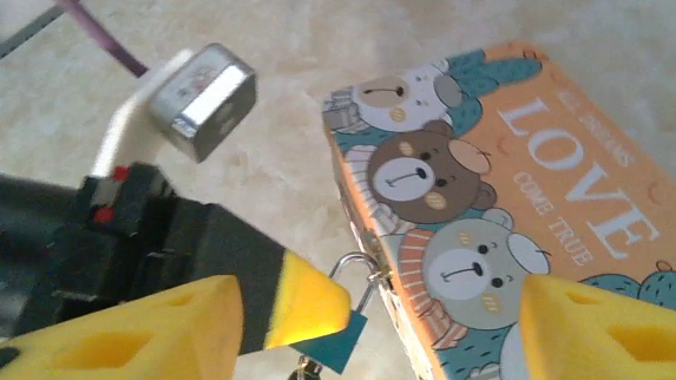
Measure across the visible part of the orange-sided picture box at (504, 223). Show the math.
Real size ≈ 13.2 cm
Opposite edges: (379, 261), (667, 174)
Apparent size = √((667 - 379)² + (261 - 174)²) = 301 px
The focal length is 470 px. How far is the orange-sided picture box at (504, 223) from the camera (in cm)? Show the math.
Depth = focal length · real size / apparent size = 470 · 13.2 / 301 = 20.6 cm
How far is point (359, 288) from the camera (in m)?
0.28
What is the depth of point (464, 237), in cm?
20.3
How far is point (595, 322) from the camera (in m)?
0.07
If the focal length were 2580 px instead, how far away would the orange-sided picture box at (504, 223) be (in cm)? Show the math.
Depth = focal length · real size / apparent size = 2580 · 13.2 / 301 = 113.1 cm
